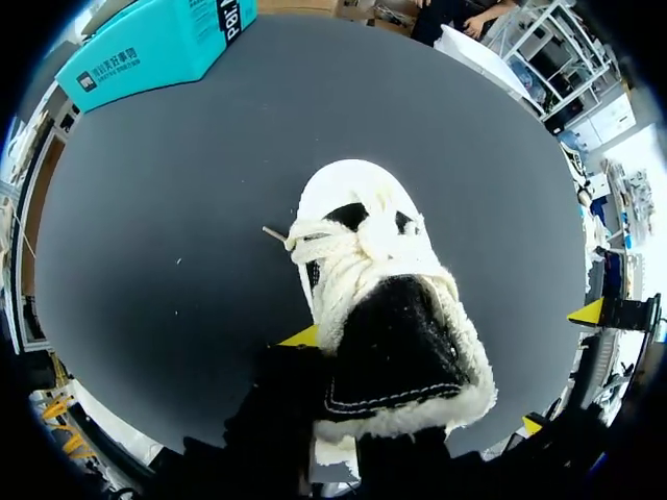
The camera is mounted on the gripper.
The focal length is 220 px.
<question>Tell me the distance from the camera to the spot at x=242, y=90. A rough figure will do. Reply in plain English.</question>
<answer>The distance from the camera to the spot at x=242, y=90 is 0.19 m.</answer>
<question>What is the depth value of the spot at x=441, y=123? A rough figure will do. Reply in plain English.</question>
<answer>From the lens, the spot at x=441, y=123 is about 0.22 m away.</answer>
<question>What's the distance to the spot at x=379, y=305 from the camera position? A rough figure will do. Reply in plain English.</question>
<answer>The z-distance from the camera to the spot at x=379, y=305 is 0.07 m.</answer>
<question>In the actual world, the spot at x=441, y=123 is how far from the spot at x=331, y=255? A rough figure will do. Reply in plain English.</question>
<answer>The real-world distance between the spot at x=441, y=123 and the spot at x=331, y=255 is approximately 0.24 m.</answer>
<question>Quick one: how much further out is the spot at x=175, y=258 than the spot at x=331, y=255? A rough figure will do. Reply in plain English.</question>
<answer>The extra depth of the spot at x=175, y=258 over the spot at x=331, y=255 is 0.05 m.</answer>
